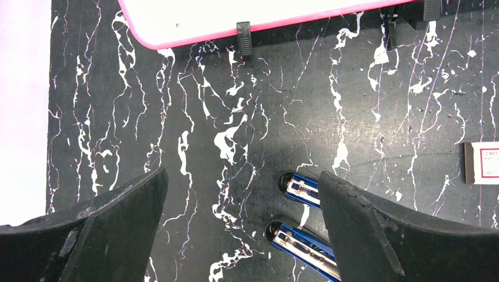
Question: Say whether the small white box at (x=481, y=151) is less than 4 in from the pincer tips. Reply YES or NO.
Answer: NO

